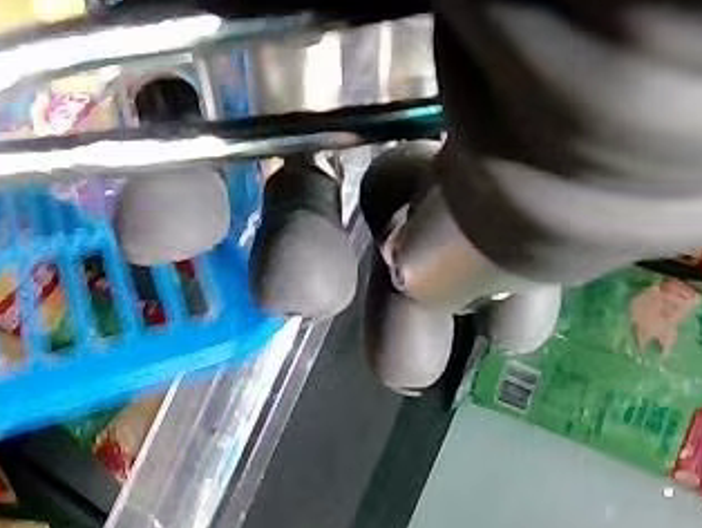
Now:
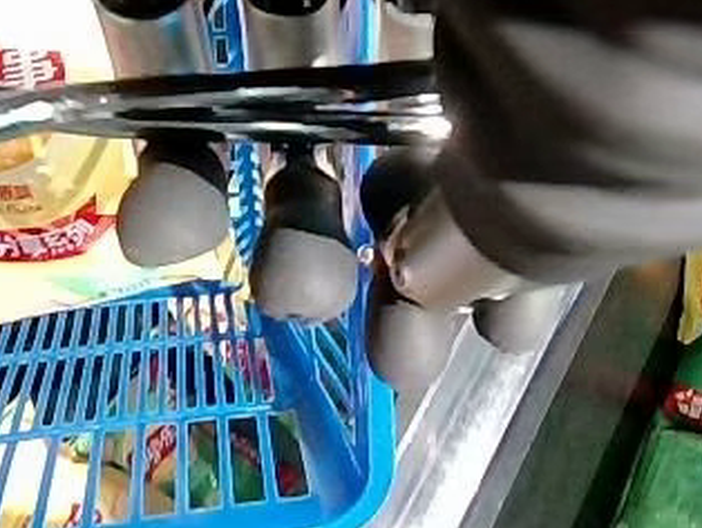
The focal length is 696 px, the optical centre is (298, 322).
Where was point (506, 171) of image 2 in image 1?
on the gripper
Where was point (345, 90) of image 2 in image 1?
moved
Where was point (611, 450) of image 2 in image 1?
hidden
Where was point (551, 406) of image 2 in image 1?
hidden
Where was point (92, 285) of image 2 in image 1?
out of view
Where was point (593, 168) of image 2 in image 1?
on the gripper
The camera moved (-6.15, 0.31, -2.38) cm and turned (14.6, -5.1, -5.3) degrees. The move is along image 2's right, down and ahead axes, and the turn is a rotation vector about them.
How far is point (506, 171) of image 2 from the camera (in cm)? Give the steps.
In image 1: it moves with the camera, so can't triangulate
Estimated depth ≈ 7.1 cm
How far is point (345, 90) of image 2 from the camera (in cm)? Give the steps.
In image 1: it moved, so can't triangulate
Estimated depth ≈ 11.7 cm
